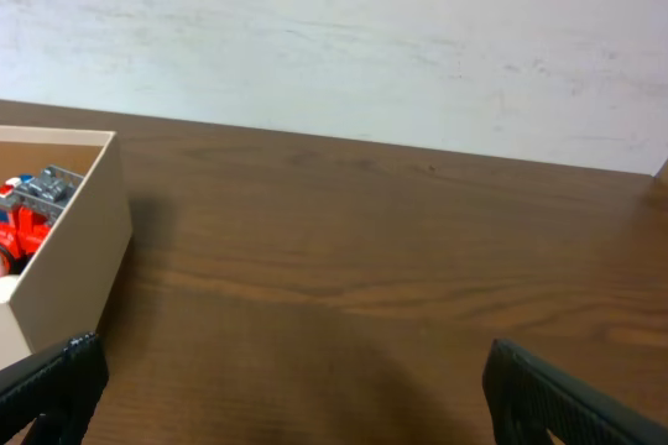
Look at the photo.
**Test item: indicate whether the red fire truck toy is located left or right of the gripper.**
left

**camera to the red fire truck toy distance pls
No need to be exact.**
28 centimeters

